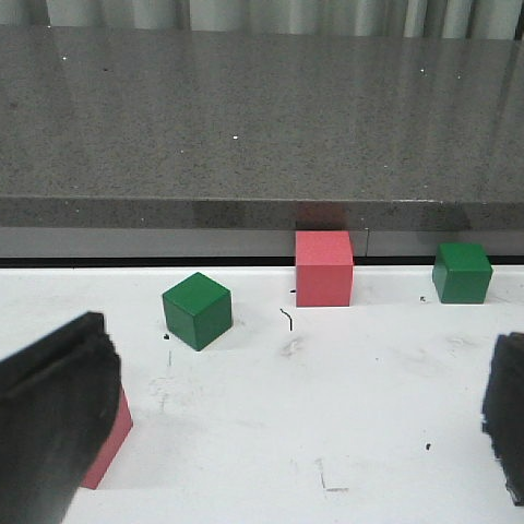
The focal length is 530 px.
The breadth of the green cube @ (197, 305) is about 3 inches.
